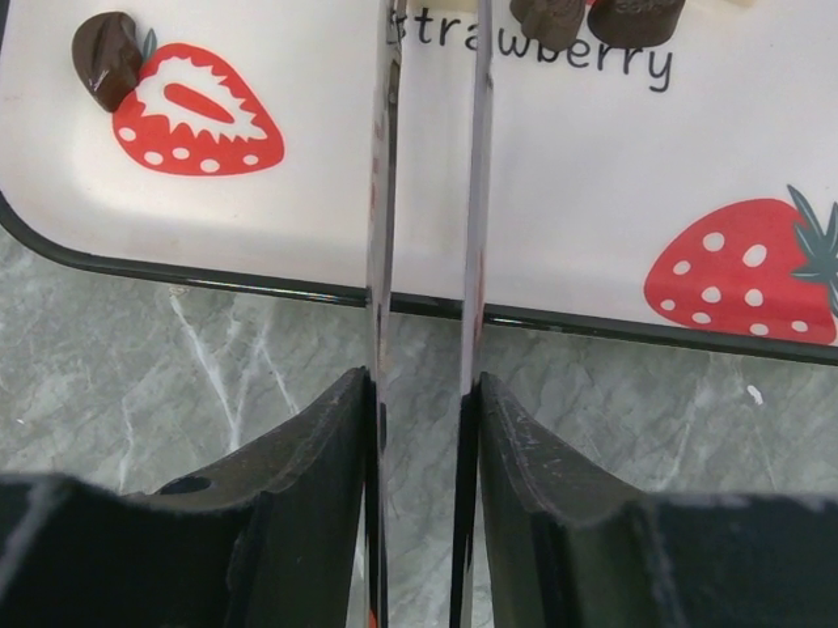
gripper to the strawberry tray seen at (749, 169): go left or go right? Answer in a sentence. With the gripper as reference, the strawberry tray sits to the right.
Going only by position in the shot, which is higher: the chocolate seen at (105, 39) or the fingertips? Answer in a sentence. In the shot, the chocolate seen at (105, 39) appears higher than the fingertips.
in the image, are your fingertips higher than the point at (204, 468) Yes.
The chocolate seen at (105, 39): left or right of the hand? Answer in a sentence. Compared with the jaws, the chocolate seen at (105, 39) is off to the left.
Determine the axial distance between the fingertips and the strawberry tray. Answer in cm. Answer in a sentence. In the pointing direction, the distance still to close between the jaws and the strawberry tray is 9.6 centimetres.
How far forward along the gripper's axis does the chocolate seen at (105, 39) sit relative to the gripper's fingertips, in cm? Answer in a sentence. Projected onto the approach axis, the distance from the fingertips to the chocolate seen at (105, 39) comes to 10.6 centimetres.
